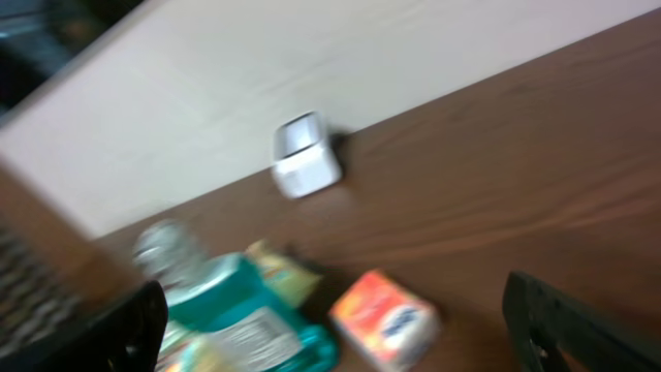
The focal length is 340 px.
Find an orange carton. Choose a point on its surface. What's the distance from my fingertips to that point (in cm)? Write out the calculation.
Where the fingertips would meet: at (326, 307), depth ~ 9.5 cm
Orange carton: at (386, 319), depth ~ 24.7 cm
Forward = object depth - fingertip depth = 24.7 - 9.5 = 15.2 cm
Right of the fingertips ~ 4.4 cm
Down from the fingertips ~ 6.5 cm
Straight-line distance = sqrt(forward**2 + right**2 + down**2) = sqrt(15.2**2 + 4.4**2 + 6.5**2) = 17.1 cm
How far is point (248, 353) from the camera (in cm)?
23.9
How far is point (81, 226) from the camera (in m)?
0.96
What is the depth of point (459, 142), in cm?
42.9
